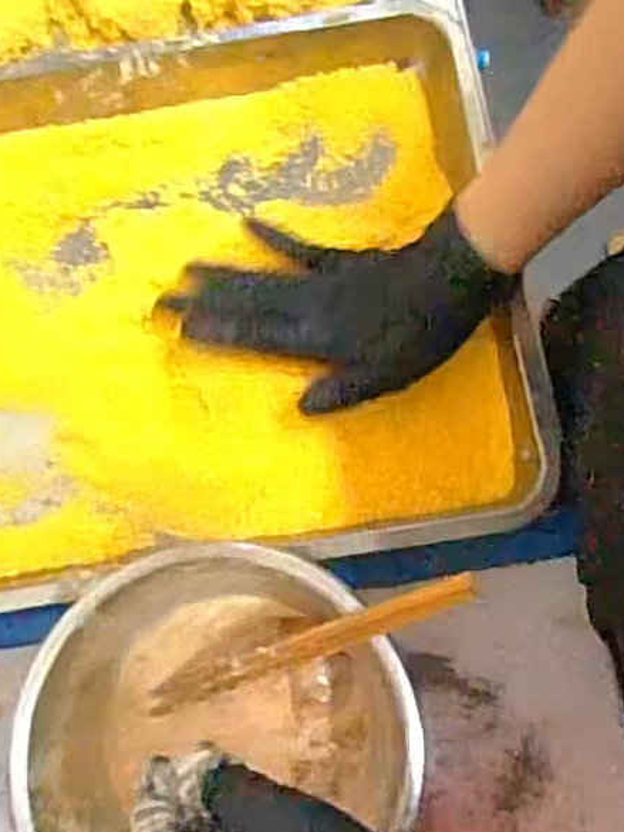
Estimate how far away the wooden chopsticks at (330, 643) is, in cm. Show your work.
Opposite edges: (149, 693), (473, 587)
Actual size ≈ 17.4 cm
Size in pixels = sqrt((473 - 149)^2 + (693 - 587)^2) = 341 px
Focal length ≈ 900 px
Distance = focal length * actual size / size in pixels = 900 * 17.4 / 341 = 45.9 cm
